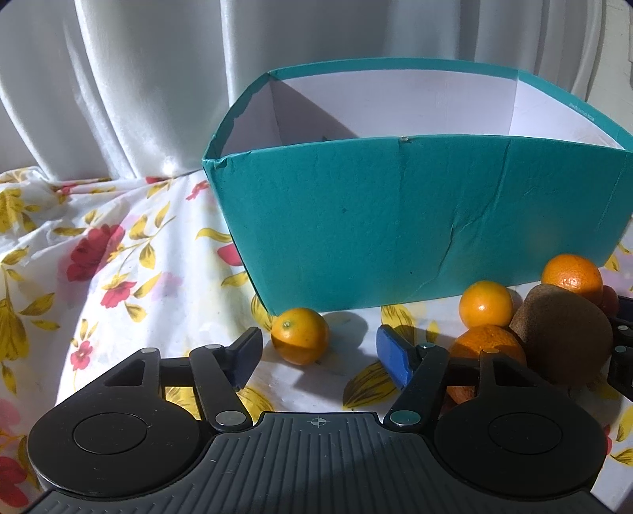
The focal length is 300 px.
Teleop here, how wide is the small orange fruit so I can set the jaws (centimeters)? No need to be exact. Reply in plain English.
3 cm, roughly.
What's the distance from my viewpoint to the small round orange at (486, 305) (centimeters)? No need to be exact. Reply in plain English.
I'd say 14 cm.
Pick the nearer of the small orange fruit and the flowered cloth. Reply in plain English.
Pretty sure it's the small orange fruit.
camera to the bumpy orange at (486, 335) distance pls
(in centimeters) No need to be exact. Reply in plain English.
The bumpy orange at (486, 335) sits about 12 cm away.
Tell me how far into the scene the brown kiwi sits, measured from the camera. (in centimeters) No need to be exact. Reply in plain English.
The depth is 10 cm.
